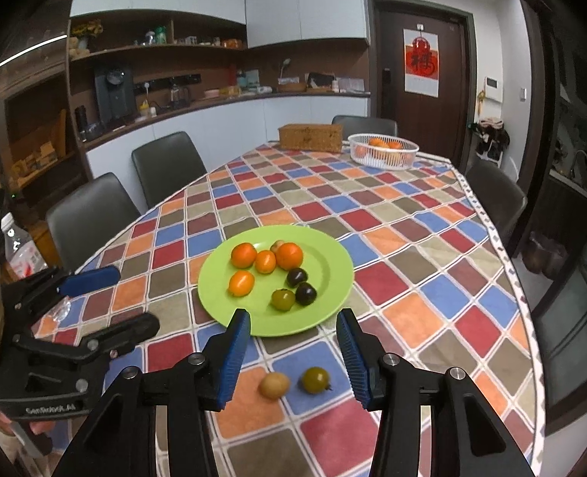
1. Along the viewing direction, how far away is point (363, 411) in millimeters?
176
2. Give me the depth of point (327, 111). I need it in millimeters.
1716
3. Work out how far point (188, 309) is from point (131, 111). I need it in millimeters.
1456
